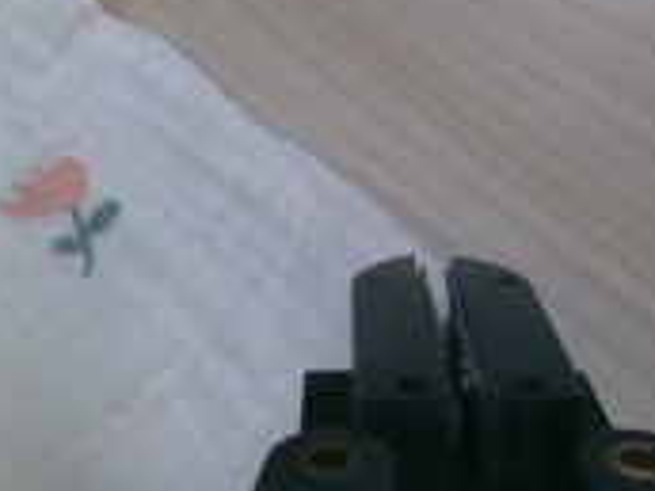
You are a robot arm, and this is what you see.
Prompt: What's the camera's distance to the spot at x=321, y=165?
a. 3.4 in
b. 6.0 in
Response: b

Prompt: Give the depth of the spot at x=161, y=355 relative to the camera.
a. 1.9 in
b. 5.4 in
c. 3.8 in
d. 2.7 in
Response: b

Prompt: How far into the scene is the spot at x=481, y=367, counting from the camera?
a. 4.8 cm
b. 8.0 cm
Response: b

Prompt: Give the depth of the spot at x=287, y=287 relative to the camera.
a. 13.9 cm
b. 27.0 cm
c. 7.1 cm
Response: a

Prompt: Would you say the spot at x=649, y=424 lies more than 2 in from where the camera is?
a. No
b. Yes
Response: b

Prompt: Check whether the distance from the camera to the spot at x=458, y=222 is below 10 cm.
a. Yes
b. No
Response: b

